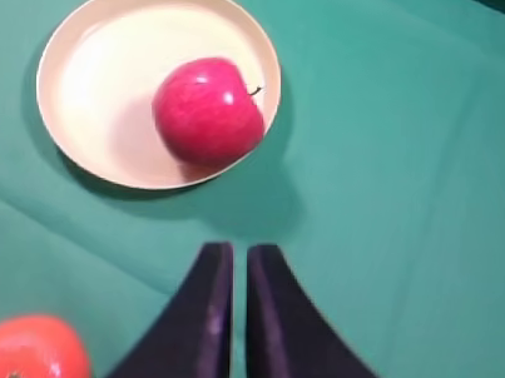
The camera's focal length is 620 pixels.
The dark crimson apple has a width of 7 centimetres.
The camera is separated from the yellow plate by 50 centimetres.
